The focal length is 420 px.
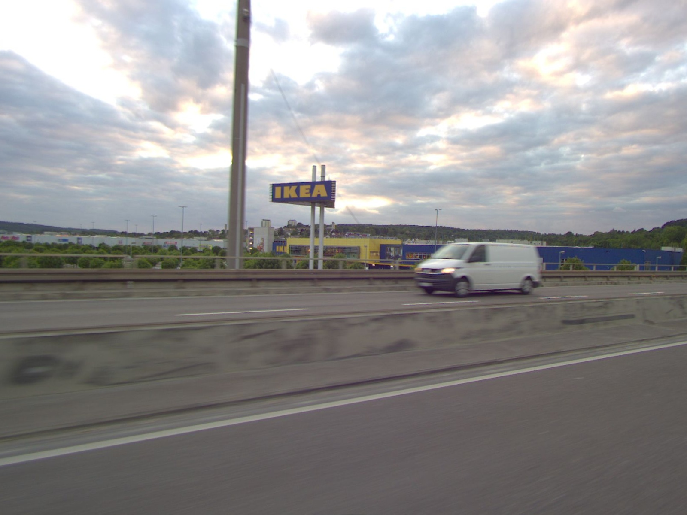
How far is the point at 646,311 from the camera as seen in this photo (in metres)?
9.59

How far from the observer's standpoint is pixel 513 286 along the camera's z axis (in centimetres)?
1557

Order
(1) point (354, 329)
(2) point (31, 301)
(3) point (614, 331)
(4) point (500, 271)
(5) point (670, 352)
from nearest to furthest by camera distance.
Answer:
(1) point (354, 329), (5) point (670, 352), (3) point (614, 331), (2) point (31, 301), (4) point (500, 271)

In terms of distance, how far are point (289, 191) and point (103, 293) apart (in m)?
62.4

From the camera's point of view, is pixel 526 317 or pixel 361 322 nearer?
pixel 361 322

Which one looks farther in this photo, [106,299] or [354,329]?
[106,299]

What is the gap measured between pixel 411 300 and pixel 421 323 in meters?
6.34

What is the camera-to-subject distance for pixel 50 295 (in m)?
11.5

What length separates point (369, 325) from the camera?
5996 millimetres

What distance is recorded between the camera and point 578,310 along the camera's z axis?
8363 millimetres

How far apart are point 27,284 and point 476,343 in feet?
38.9

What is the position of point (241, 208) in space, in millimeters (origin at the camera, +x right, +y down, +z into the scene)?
(-4646, -2137, 19499)

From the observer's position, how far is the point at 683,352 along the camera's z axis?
7042 mm

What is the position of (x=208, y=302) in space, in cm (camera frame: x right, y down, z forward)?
(-355, 115, 1128)

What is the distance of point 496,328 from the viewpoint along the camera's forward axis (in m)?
7.15

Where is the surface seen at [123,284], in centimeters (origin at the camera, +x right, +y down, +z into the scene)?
(-658, 78, 1287)

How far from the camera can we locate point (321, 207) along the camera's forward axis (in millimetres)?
72475

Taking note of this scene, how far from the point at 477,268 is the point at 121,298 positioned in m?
11.2

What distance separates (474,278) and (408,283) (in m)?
3.85

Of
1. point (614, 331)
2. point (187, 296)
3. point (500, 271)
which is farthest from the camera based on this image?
point (500, 271)

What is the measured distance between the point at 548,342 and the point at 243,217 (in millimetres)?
15200

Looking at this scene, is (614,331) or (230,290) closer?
(614,331)

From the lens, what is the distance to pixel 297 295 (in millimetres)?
13687
